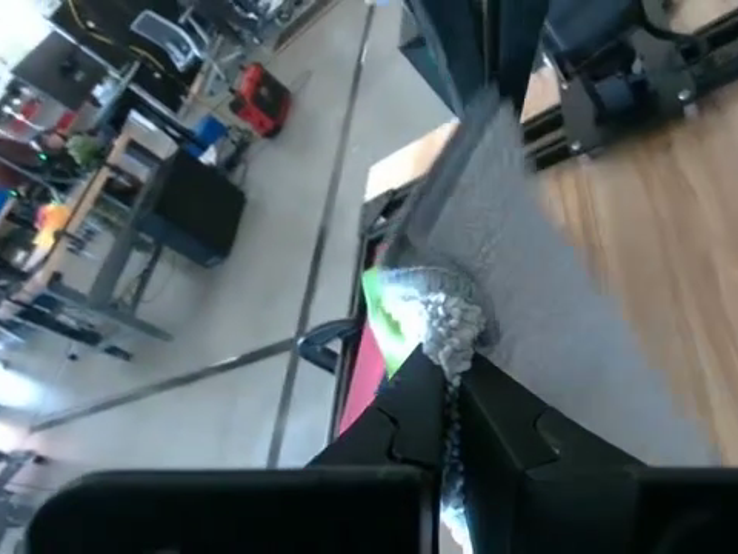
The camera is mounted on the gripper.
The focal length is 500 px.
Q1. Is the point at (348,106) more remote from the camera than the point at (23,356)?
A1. Nope.

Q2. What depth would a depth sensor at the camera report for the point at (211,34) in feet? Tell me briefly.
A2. Looking through the camera, the point at (211,34) is about 13.5 ft away.

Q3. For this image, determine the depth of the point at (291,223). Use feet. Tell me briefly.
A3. The point at (291,223) is at a depth of 9.9 ft.

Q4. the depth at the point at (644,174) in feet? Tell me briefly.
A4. From where the picture was taken, the point at (644,174) is about 1.5 ft away.

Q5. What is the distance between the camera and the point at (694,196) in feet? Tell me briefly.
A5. The distance from the camera to the point at (694,196) is 1.4 ft.

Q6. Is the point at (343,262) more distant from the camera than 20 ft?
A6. Nope.

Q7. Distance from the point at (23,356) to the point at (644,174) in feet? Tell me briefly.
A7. The Euclidean distance from the point at (644,174) to the point at (23,356) measures 16.0 ft.

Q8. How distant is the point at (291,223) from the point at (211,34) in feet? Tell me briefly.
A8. The point at (291,223) lies at a distance from the point at (211,34) of about 7.0 ft.

